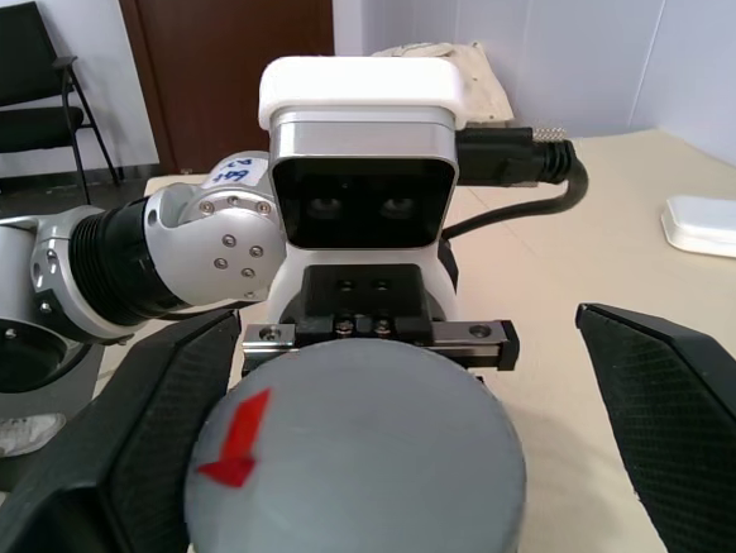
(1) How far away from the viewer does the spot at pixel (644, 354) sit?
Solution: The estimated depth of the spot at pixel (644, 354) from the camera is 8.0 cm.
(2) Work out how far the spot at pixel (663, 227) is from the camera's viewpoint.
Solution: The distance between the lens and the spot at pixel (663, 227) is 54.0 cm.
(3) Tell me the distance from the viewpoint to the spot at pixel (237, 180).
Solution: The camera sees the spot at pixel (237, 180) at a depth of 20.9 cm.
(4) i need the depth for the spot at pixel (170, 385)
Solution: The spot at pixel (170, 385) sits 6.7 cm from the camera.
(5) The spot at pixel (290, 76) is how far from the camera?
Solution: The estimated depth of the spot at pixel (290, 76) from the camera is 10.8 cm.
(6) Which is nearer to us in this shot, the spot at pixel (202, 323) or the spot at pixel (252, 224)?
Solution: Of the spot at pixel (252, 224) and the spot at pixel (202, 323), the one nearer the lens is the spot at pixel (202, 323).
